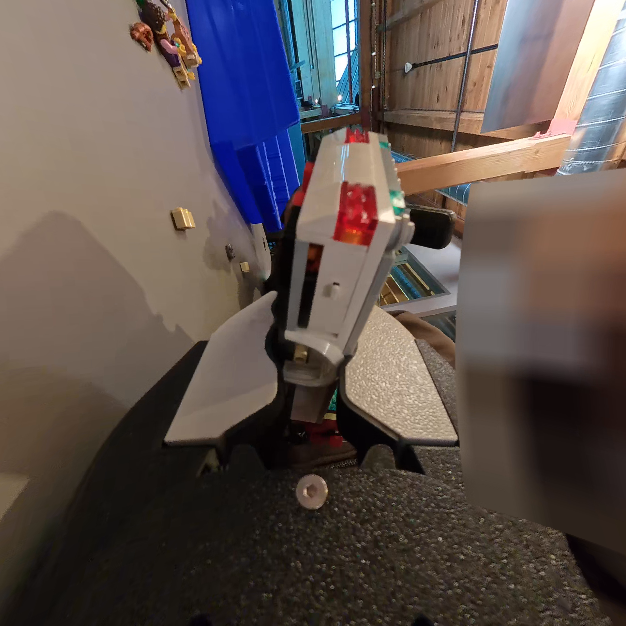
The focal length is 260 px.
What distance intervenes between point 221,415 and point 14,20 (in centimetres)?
13.2

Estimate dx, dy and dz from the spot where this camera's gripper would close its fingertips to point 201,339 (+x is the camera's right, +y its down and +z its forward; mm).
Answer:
(-69, 26, 21)

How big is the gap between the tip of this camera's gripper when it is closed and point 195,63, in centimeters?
24.0

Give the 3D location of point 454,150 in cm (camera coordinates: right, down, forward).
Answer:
(189.8, -216.9, 351.1)

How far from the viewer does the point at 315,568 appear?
0.041 metres

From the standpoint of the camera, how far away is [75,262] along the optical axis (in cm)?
8.3

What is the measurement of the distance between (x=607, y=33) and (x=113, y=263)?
8.860 feet

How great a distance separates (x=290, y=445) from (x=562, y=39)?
2735mm

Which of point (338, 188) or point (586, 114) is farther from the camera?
point (586, 114)

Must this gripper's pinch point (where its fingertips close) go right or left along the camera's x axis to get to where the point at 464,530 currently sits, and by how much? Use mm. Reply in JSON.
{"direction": "right", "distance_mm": 27}

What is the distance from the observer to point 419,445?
0.062 metres

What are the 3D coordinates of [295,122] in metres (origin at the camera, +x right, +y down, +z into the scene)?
(-0.018, -0.202, 0.278)

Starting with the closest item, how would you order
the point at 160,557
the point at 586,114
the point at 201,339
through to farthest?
the point at 160,557 → the point at 201,339 → the point at 586,114

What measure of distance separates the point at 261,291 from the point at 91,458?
379mm

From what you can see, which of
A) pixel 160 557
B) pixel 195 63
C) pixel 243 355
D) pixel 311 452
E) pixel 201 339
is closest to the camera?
pixel 160 557

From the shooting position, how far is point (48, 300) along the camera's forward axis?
0.234ft

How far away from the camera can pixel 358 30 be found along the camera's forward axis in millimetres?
4684

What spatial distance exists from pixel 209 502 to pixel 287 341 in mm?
46

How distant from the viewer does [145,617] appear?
0.037m

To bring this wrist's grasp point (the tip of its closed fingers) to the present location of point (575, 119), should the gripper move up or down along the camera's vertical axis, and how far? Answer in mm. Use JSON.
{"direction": "up", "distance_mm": 1253}

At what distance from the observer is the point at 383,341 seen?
9.3 centimetres

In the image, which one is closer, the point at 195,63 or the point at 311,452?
the point at 195,63

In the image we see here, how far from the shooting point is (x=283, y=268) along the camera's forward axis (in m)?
0.068

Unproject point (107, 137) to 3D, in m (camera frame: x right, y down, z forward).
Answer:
(-0.087, -0.075, 0.112)

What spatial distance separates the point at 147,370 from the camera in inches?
4.18

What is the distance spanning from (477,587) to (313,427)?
0.643ft

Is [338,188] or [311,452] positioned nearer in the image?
[338,188]
